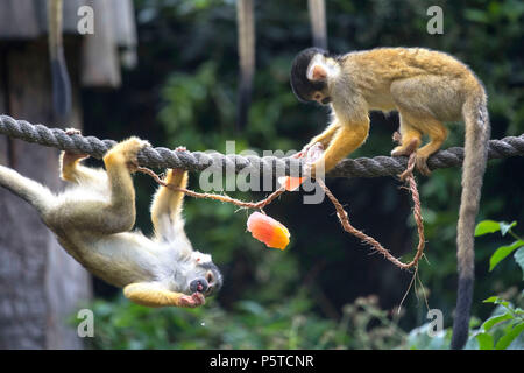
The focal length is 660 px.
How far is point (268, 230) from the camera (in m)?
3.34
